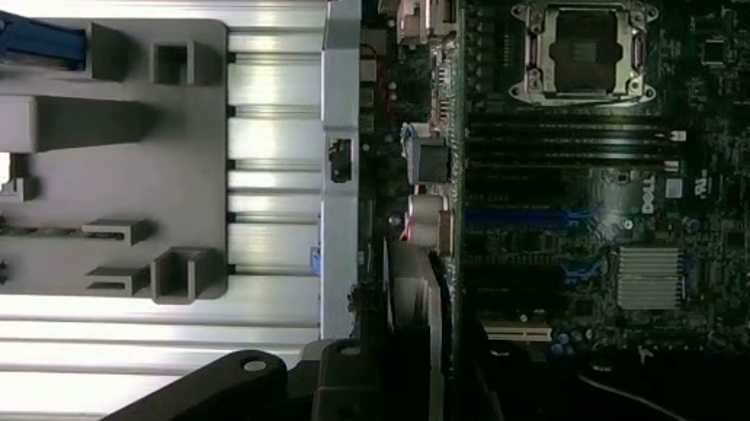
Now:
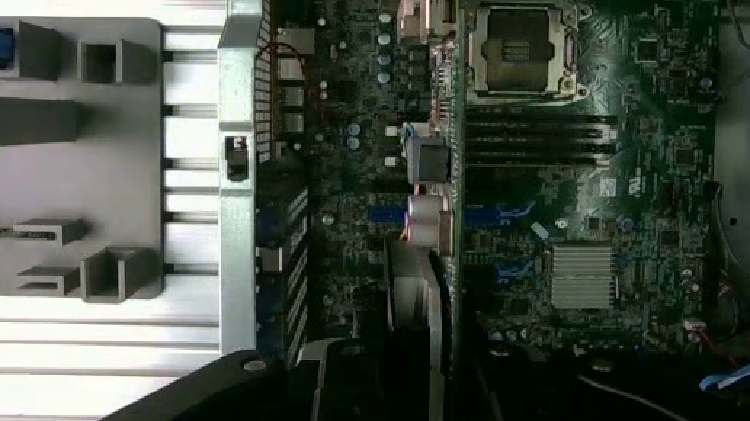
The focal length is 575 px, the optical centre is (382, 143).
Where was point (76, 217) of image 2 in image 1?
[141, 217]
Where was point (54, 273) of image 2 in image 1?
[122, 273]
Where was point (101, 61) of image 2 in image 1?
[170, 62]
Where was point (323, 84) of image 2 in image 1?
[392, 86]
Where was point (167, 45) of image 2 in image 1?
[231, 46]
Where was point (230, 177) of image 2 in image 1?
[334, 179]
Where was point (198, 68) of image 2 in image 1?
[263, 70]
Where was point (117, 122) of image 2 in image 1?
[182, 123]
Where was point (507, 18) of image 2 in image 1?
[576, 19]
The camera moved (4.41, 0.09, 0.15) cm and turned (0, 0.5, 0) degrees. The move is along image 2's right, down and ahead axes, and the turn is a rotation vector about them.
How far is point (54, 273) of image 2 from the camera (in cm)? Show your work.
In image 1: (122, 273)
Lens distortion: small
Without the rotation = (122, 273) rotated by (0, -0.5, 0) degrees = (116, 274)
Parallax in x = 116 − 54 = 62 px
Pixels from centre = 116 − 382 = -266 px
Depth = (focal length × move right − pixels from centre × move ahead) / parallax = (575 × 4.41 − (-266) × 0.15) / 62 = (2535.75 − (-39.9)) / 62 = 2575.65 / 62 = 41.5 cm
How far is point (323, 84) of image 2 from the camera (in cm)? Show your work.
In image 1: (392, 86)
Lens distortion: small
Without the rotation = (392, 86) rotated by (0, -0.5, 0) degrees = (387, 86)
Parallax in x = 387 − 323 = 64 px
Pixels from centre = 387 − 382 = 5 px
Depth = (focal length × move right − pixels from centre × move ahead) / parallax = (575 × 4.41 − 5 × 0.15) / 64 = (2535.75 − 0.75) / 64 = 2535 / 64 = 39.6 cm
